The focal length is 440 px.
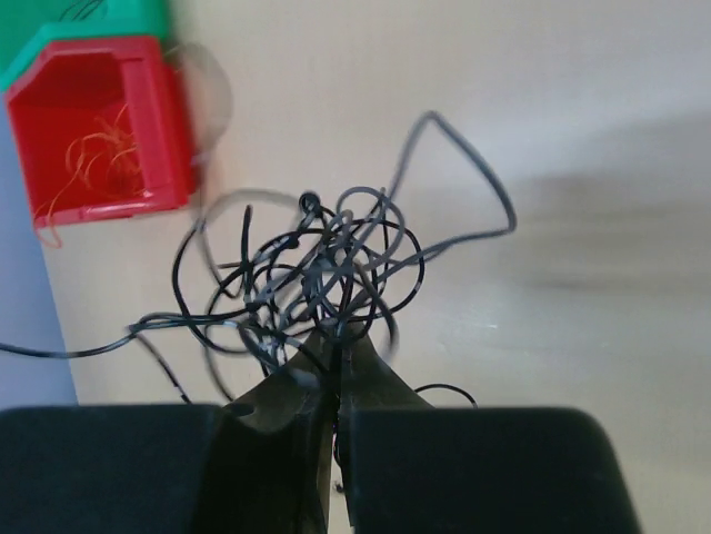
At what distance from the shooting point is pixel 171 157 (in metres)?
0.318

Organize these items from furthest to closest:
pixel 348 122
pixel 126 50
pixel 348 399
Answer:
pixel 126 50 > pixel 348 122 > pixel 348 399

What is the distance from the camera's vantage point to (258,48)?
0.278 metres

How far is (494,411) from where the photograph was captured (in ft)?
0.111

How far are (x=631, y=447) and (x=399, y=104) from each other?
19.0cm

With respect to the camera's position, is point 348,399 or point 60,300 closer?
point 348,399

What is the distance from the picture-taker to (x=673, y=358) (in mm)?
169

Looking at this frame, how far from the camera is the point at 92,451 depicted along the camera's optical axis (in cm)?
3.2

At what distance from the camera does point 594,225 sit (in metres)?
0.177

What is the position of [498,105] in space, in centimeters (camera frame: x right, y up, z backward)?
(6.2, 7.2, -19.1)

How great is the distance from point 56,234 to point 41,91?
0.313 metres

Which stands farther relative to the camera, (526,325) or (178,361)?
(178,361)

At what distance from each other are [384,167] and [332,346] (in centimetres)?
14.5

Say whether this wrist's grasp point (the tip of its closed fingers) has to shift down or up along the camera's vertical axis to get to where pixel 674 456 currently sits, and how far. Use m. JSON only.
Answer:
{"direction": "down", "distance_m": 0.056}

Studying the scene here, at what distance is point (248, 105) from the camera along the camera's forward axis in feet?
0.968

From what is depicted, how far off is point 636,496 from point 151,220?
416 mm

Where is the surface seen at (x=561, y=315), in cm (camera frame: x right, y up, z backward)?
(9.0, -2.0, -19.3)

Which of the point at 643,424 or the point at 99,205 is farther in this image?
the point at 99,205

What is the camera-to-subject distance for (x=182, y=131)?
330 mm

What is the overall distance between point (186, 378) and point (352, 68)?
0.342 metres

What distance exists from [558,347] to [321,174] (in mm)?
161

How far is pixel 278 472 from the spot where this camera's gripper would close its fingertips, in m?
0.098

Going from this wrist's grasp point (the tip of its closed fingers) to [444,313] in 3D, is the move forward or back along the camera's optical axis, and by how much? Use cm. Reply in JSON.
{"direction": "forward", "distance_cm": 8.2}

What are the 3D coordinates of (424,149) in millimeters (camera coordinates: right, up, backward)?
(33, 60, -218)

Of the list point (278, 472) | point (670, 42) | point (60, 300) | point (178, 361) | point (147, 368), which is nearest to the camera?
point (278, 472)

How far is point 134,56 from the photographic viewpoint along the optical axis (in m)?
0.302

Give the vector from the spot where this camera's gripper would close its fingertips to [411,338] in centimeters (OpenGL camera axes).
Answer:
(3.6, -1.9, -9.9)
